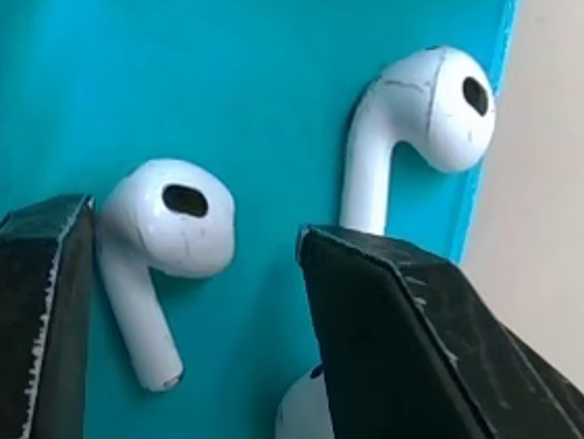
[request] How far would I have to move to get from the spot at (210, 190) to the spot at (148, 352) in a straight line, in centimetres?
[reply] 2.3 cm
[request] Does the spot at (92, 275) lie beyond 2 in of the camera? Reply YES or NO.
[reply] YES
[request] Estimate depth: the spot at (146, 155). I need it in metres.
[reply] 0.104 m
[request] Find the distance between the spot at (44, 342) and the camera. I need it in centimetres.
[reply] 6.4 cm
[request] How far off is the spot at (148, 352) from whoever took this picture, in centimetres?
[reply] 10.4 cm
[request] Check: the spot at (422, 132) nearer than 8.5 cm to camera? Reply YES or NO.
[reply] NO
